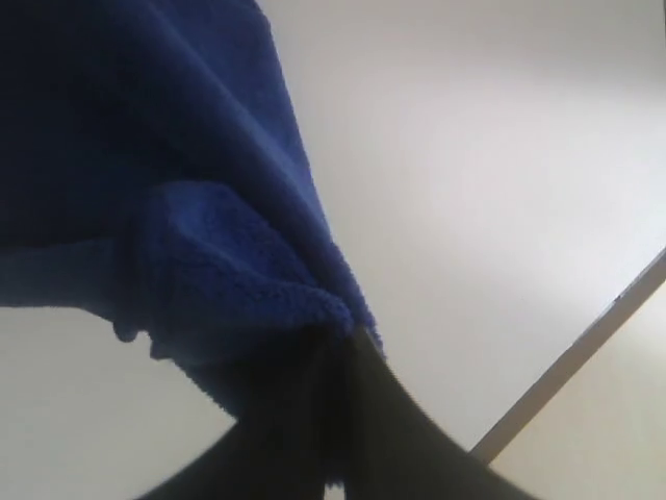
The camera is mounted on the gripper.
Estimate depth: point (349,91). roughly 31.0 centimeters
